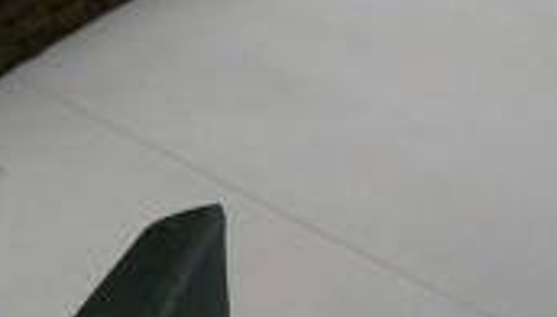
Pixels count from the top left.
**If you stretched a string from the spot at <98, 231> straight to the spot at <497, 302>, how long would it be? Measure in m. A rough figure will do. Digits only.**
0.15

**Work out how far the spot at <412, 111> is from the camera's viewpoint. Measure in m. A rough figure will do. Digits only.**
0.29

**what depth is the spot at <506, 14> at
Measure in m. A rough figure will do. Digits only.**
0.33

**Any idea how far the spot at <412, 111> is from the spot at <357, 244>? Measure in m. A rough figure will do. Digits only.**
0.08

